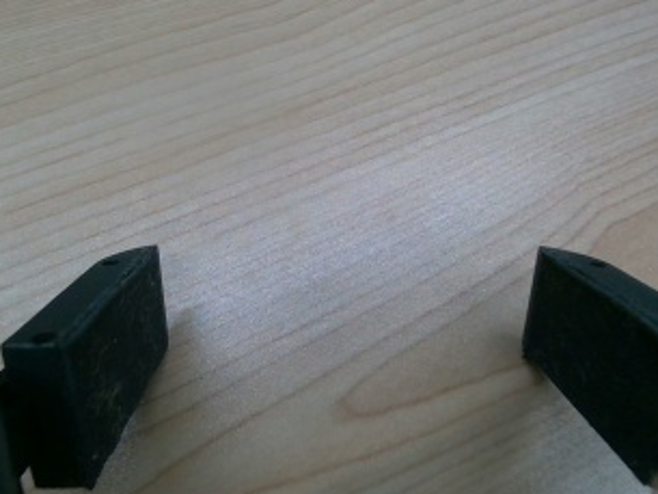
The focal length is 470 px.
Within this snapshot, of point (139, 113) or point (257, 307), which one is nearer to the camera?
point (257, 307)

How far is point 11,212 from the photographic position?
0.378ft

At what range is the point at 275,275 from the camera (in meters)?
0.111

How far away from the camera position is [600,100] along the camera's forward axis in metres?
0.144

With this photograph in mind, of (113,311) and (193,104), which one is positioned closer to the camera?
(113,311)

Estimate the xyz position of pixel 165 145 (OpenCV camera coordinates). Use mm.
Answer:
(-46, -28, 127)

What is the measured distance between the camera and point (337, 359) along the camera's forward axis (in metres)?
0.103

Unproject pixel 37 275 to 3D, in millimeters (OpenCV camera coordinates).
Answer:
(-70, 7, 108)

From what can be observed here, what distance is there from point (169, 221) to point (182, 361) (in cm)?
3.6

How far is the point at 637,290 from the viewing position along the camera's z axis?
0.244 ft

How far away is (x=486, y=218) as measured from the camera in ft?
0.400

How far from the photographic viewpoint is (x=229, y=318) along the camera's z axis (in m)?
0.106

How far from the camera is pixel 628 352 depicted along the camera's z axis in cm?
6.9

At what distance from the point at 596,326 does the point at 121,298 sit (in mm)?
75

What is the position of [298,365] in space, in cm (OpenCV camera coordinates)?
(-0.7, 2.6, 10.2)

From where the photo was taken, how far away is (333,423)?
0.317 ft

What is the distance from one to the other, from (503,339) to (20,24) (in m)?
0.175

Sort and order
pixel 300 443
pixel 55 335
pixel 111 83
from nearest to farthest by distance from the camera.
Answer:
1. pixel 55 335
2. pixel 300 443
3. pixel 111 83

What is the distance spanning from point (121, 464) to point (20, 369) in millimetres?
42

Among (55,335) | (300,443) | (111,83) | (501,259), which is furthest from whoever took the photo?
(111,83)

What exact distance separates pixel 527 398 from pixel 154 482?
7.9 cm

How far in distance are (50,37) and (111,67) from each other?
2.7 cm

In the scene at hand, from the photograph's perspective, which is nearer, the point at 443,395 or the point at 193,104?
the point at 443,395
